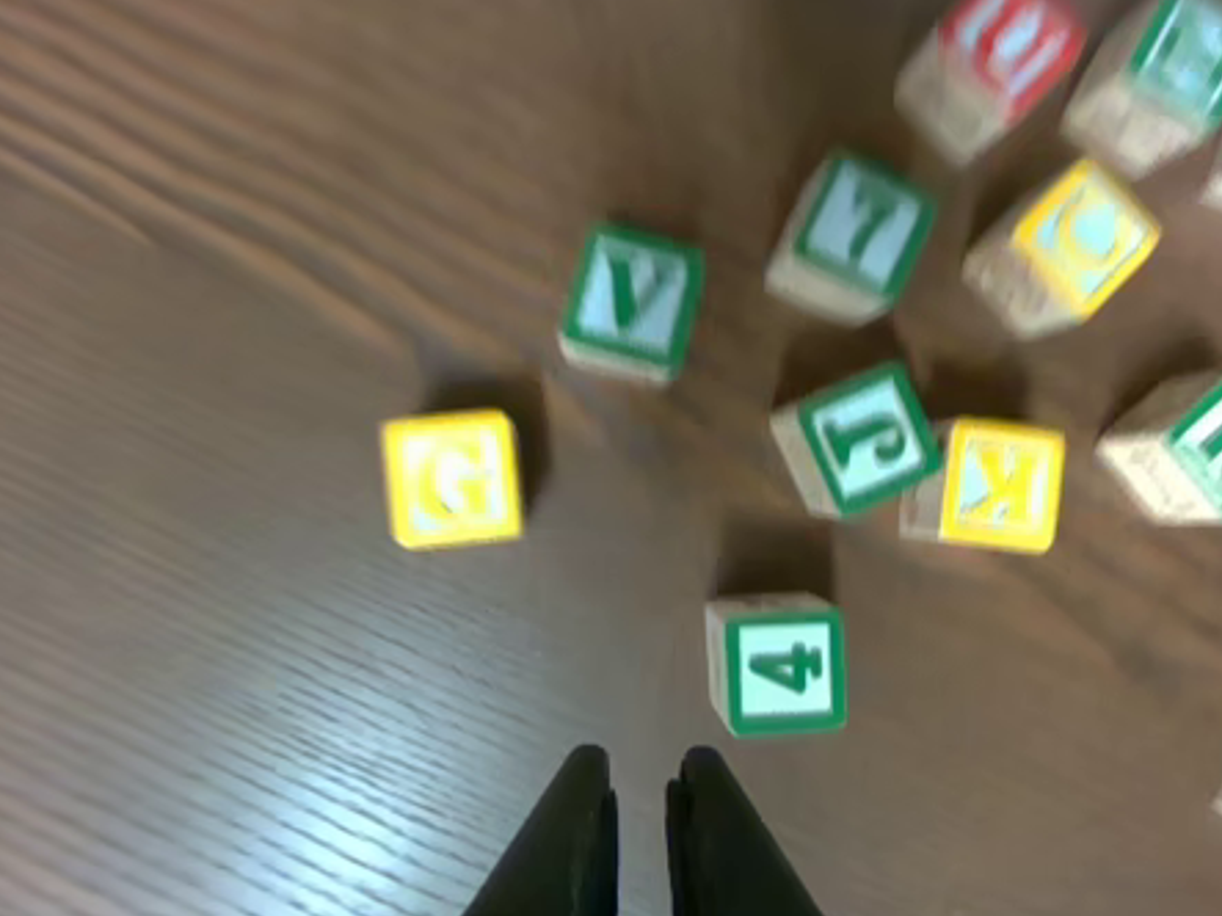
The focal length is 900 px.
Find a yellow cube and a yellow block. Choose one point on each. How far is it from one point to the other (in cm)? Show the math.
Yellow cube: at (448, 451), depth ≈ 21.7 cm
Yellow block: at (1085, 233), depth ≈ 22.9 cm
Gap in the image plane ≈ 17.1 cm
Depth gap = 22.9 - 21.7 = 1.2 cm
Total distance = √(gap in the image plane² + depth gap²) = √(17.1² + 1.2²) = 17.1 cm
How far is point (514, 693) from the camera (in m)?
0.249
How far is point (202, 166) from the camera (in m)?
0.243
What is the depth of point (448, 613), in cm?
24.8
